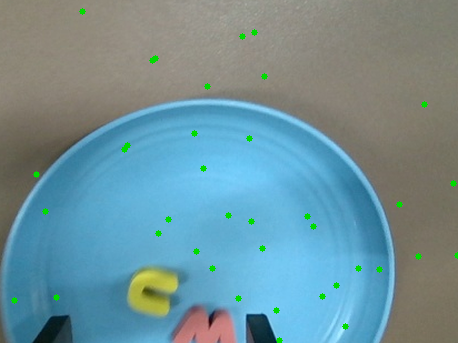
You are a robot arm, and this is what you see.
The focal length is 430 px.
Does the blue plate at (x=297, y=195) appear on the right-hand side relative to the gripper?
Yes.
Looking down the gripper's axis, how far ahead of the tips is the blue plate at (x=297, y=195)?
6.6 cm.
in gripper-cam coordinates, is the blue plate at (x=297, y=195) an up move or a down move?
Up.
